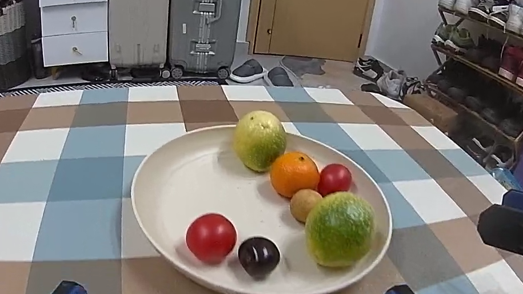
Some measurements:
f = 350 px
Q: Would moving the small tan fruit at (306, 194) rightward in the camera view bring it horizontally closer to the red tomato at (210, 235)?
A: No
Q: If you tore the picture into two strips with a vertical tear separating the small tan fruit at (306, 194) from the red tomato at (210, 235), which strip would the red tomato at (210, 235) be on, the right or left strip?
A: Left
